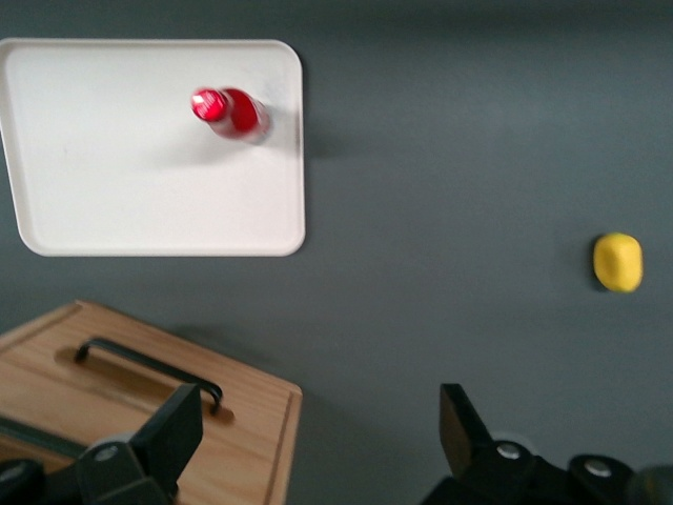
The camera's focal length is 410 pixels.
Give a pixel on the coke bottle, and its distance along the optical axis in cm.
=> (229, 113), 35.3 centimeters
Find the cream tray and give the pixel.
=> (126, 189)
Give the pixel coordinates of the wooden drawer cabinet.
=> (138, 410)
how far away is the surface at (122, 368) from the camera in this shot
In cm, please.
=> 46.1
